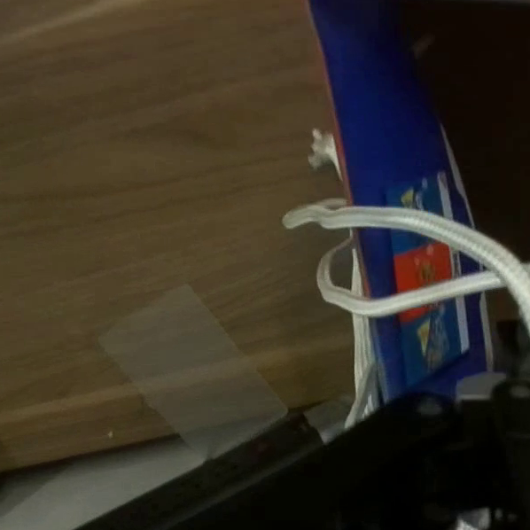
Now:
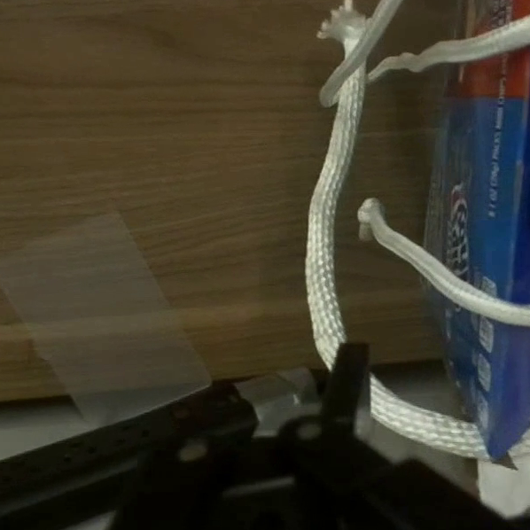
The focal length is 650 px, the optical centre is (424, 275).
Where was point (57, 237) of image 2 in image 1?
[143, 311]
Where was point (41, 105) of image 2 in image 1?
[109, 208]
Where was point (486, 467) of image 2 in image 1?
hidden
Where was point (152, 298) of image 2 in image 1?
[227, 348]
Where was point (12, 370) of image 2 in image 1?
[132, 419]
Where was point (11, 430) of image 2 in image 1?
[139, 466]
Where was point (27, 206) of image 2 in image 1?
[115, 289]
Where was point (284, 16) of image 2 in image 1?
[286, 98]
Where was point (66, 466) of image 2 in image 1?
[178, 501]
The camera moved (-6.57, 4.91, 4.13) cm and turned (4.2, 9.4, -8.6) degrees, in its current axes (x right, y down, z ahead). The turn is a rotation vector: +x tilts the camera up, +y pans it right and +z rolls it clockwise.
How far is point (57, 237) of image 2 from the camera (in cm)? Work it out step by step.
Same point in image 1: (143, 311)
Lens distortion: small
Without the rotation = (143, 311) rotated by (-4.2, -9.4, 8.6) degrees = (-2, 309)
Disparity in y = 309 - 237 = 72 px
Pixels from centre = 309 - 275 = 34 px
Depth = (focal length * move down - pixels from centre * move ahead) / disparity = (650 * 4.91 - 34 * 4.13) / 72 = (3191.5 - 140.42) / 72 = 3051.08 / 72 = 42.4 cm
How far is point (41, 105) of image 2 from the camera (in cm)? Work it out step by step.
Same point in image 1: (109, 208)
Lens distortion: small
Without the rotation = (109, 208) rotated by (-4.2, -9.4, 8.6) degrees = (-20, 193)
Disparity in y = 193 - 105 = 88 px
Pixels from centre = 193 - 275 = -82 px
Depth = (focal length * move down - pixels from centre * move ahead) / disparity = (650 * 4.91 - (-82) * 4.13) / 88 = (3191.5 - (-338.66)) / 88 = 3530.16 / 88 = 40.1 cm
